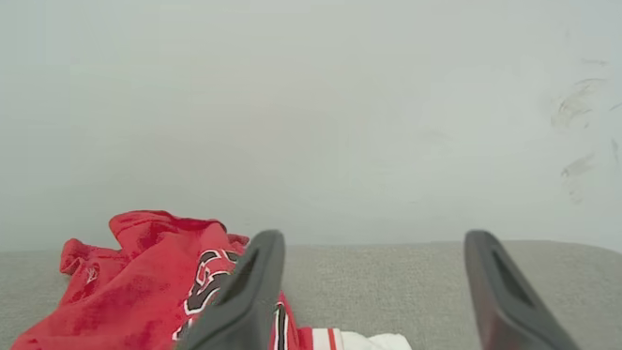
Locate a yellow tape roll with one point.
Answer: can't see any yellow tape roll
Where along the depth axis is the point at <241, 317>, counting from the camera? No need to be exact.
Answer: 83 mm
Please report the distance between the lens and the point at <29, 338>. No need to be exact.
Answer: 284 mm
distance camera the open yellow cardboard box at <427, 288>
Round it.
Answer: not in view
